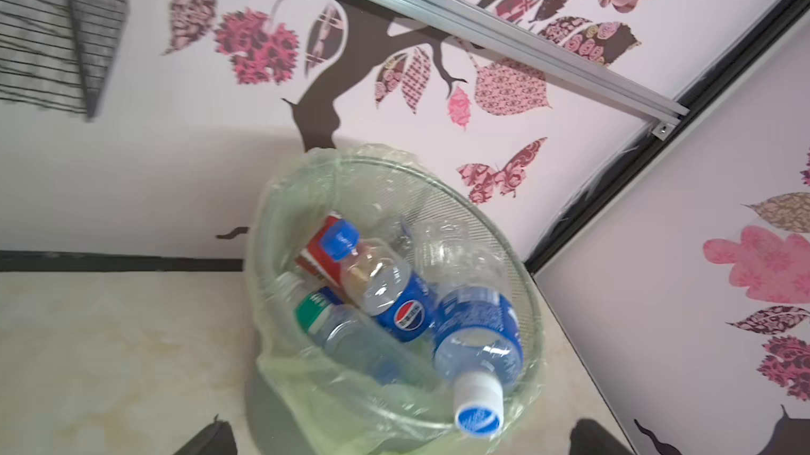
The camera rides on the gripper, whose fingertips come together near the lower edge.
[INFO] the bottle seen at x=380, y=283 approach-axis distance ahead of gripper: 7.4 in
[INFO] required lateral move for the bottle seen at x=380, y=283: left
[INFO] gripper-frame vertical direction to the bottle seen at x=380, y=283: down
